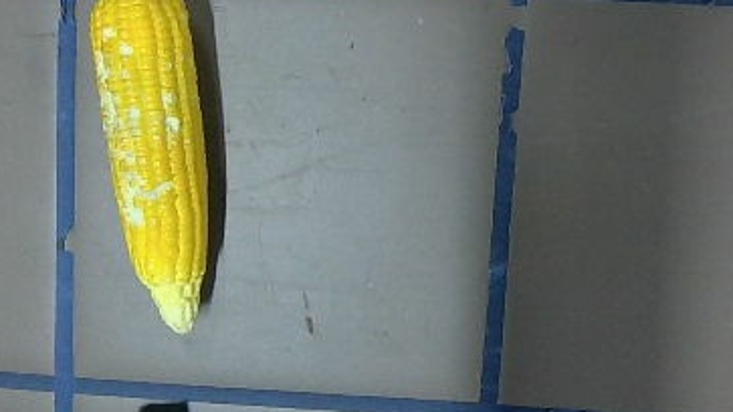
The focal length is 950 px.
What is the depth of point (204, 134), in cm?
50.5
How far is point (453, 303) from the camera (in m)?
0.52
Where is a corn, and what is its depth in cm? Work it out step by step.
Pixel: (142, 49)
Edges: (112, 165), (204, 152)
Span in pixels = sqrt((204 - 112)**2 + (165 - 152)**2) = 93 px
True span ~ 4.5 cm
Depth = focal length * true span / span in pixels = 950 * 4.5 / 93 = 46.0 cm
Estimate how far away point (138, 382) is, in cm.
52.6
